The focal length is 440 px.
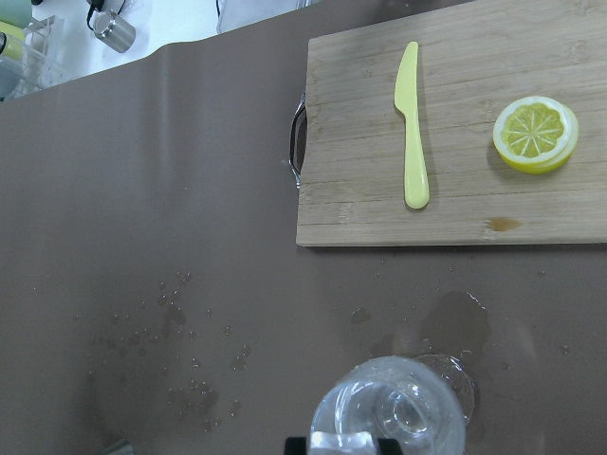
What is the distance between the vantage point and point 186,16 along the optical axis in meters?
0.777

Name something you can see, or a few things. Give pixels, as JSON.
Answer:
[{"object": "glass", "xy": [389, 417]}]

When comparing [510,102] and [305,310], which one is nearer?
[510,102]

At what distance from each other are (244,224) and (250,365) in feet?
0.512

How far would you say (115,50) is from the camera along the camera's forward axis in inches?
32.73

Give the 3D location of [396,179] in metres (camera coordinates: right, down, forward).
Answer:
(0.088, -0.044, 0.419)

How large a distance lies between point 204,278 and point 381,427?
1.115ft

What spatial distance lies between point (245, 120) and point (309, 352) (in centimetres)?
28.4

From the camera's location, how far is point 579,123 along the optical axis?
362 mm

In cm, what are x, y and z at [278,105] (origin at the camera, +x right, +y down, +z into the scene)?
(-3.1, -14.3, 52.0)

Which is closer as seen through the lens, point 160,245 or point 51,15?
point 160,245

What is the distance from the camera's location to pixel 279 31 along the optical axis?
543 millimetres

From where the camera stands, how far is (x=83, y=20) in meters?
0.913

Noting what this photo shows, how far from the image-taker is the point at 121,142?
62.6 centimetres

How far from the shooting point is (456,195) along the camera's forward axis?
392 millimetres

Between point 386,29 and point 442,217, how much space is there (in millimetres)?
211

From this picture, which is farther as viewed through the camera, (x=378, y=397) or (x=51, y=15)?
(x=51, y=15)

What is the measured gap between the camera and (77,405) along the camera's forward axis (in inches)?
22.00
